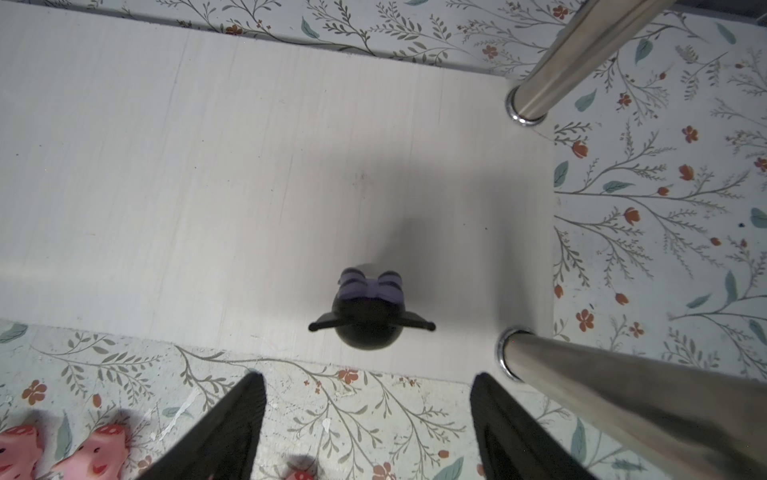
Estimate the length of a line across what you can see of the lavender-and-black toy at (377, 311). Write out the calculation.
True span ≈ 3.6 cm
Edges: (364, 349), (392, 271)
Apparent span = √((392 - 364)² + (349 - 271)²) = 83 px
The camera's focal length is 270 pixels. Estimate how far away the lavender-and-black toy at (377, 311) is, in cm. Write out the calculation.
Distance = focal length × true span / apparent span = 270 × 3.6 / 83 = 11.7 cm
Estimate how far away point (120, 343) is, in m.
0.22
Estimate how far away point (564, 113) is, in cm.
26.6
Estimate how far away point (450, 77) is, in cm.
19.4
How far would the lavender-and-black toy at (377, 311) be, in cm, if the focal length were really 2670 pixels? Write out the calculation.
Distance = focal length × true span / apparent span = 2670 × 3.6 / 83 = 115.8 cm
